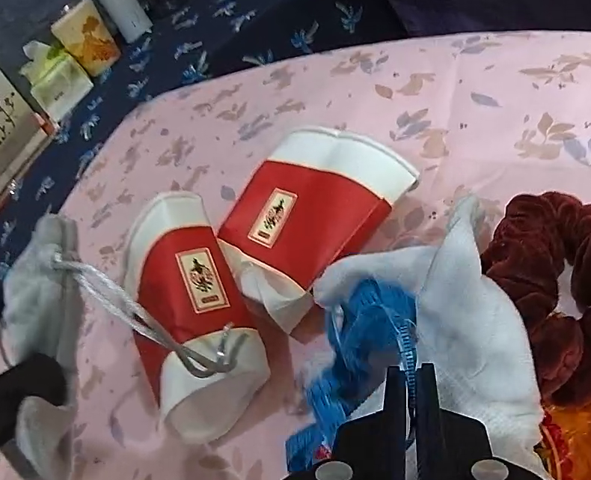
Which is the more faraway one, the point at 88,336 or the white cloth scrap seen at 469,304? It may not be in the frame, in which case answer "unknown". the point at 88,336
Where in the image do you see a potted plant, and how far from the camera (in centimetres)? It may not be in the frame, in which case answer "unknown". unknown
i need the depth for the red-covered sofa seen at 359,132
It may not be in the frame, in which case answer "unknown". unknown
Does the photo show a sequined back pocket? nope
